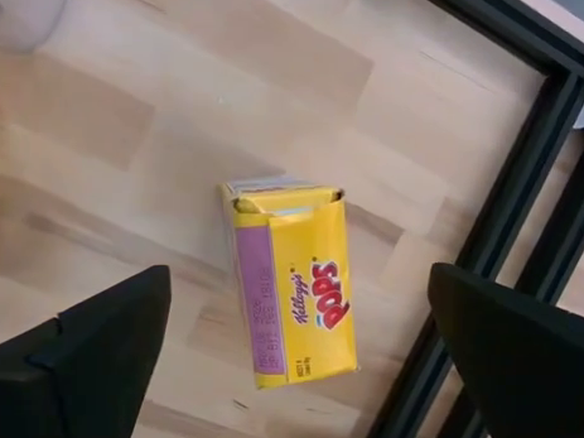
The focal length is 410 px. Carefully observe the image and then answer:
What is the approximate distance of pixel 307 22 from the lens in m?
0.254

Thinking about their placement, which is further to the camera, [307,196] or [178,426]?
[178,426]

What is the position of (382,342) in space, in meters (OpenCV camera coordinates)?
(0.064, 0.088, 0.295)

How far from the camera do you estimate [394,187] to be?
0.921 ft

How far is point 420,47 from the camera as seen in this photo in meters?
0.271

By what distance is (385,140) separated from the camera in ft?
0.902

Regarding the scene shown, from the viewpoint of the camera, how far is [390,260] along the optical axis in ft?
0.943

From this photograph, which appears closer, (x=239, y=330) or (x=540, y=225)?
(x=239, y=330)

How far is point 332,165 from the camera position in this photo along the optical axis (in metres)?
0.270

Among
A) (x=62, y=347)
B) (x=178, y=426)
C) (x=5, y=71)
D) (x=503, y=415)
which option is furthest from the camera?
(x=178, y=426)

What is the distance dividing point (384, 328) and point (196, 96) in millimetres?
201

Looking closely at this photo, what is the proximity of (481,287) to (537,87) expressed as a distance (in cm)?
26.2

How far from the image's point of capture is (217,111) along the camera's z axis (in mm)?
250

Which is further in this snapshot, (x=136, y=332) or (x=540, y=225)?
(x=540, y=225)

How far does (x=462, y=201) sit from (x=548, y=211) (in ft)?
0.227

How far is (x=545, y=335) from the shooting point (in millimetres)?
71

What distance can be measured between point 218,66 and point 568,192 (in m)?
0.260

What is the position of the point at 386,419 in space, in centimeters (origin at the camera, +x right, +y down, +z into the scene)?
(6.7, 14.4, 29.6)

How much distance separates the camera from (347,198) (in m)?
0.275

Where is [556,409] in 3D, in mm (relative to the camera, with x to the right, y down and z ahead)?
(44, 32, 70)

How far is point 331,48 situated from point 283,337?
0.626ft

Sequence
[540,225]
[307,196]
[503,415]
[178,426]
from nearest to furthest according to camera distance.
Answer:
[503,415] → [307,196] → [178,426] → [540,225]

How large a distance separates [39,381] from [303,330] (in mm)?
100
